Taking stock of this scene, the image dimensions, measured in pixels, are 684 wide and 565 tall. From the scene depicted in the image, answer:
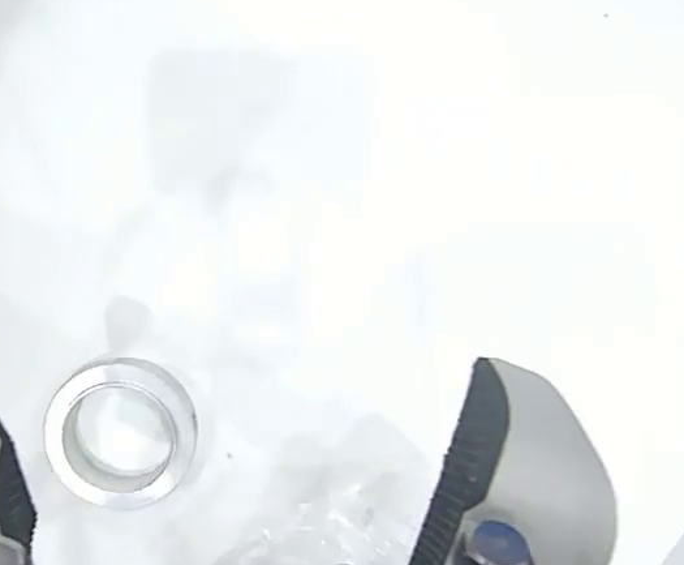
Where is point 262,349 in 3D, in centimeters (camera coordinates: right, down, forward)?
(-2.7, 2.5, 20.8)

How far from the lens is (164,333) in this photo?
0.667 feet

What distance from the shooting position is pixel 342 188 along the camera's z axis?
20.8 centimetres

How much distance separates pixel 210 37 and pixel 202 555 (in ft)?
0.561

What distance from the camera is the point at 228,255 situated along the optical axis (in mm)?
204

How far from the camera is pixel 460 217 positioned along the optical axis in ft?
0.701

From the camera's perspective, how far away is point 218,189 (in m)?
0.202

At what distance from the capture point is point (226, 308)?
205 millimetres

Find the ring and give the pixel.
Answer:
(120, 433)

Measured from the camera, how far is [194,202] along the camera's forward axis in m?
0.202

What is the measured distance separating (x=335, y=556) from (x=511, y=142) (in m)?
0.141

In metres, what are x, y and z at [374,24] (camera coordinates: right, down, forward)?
(0.009, -0.076, 0.205)

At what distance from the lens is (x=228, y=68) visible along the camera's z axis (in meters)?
0.200

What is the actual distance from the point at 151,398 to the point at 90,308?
0.036 meters

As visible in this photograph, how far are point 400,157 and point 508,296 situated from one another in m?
0.058
